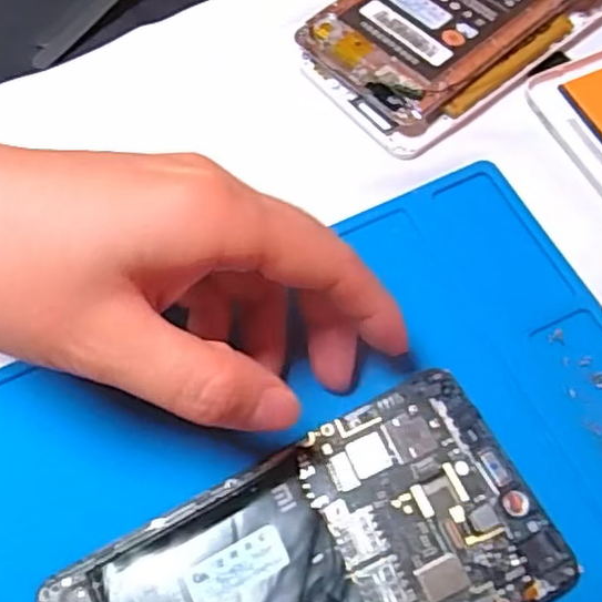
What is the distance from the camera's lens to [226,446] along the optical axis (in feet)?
0.814

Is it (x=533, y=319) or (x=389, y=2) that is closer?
(x=533, y=319)

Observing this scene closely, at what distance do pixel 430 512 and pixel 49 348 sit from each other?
0.412 ft

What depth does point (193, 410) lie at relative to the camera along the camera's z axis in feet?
0.610

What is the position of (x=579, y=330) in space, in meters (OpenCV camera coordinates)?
(0.096, 0.010, 0.264)

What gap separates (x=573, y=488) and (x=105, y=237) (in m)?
0.169

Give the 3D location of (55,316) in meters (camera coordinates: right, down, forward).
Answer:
(-0.060, 0.004, 0.177)

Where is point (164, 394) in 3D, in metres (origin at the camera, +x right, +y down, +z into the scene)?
(-0.034, 0.023, 0.185)

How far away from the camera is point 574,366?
25.9cm

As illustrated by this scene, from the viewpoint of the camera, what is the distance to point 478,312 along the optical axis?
0.270m

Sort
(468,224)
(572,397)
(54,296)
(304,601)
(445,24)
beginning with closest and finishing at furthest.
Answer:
(54,296) < (304,601) < (572,397) < (468,224) < (445,24)

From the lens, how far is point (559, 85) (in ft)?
1.004

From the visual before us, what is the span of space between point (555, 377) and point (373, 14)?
169 mm

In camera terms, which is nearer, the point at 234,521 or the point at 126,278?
the point at 126,278

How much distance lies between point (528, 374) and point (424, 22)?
154mm

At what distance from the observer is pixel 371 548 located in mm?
230

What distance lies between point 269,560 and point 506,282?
126mm

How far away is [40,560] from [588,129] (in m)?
0.257

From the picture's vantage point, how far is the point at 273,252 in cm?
19.2

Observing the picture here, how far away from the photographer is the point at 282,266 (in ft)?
0.645

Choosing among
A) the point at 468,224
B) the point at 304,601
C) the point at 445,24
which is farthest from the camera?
the point at 445,24

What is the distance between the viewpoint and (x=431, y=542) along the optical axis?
23.0cm

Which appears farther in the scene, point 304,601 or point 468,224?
point 468,224
